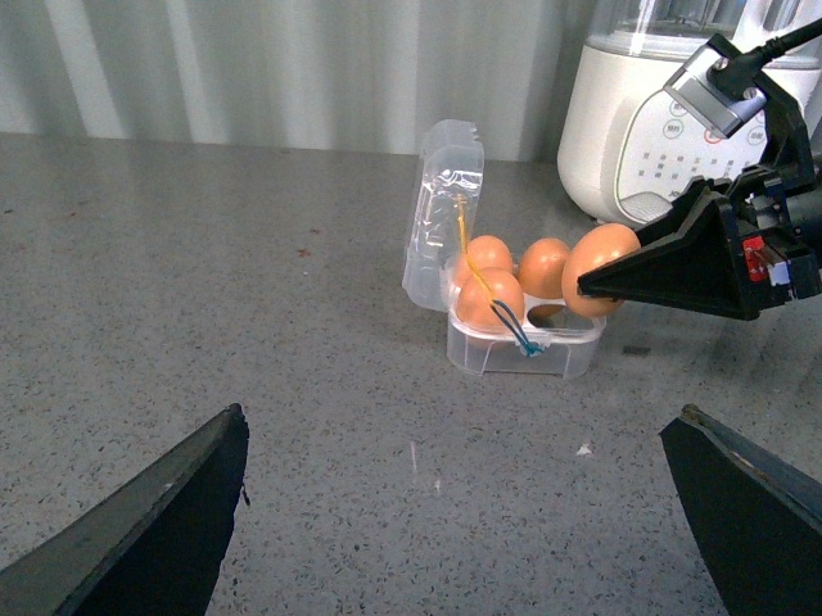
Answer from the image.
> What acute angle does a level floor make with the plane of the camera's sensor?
58 degrees
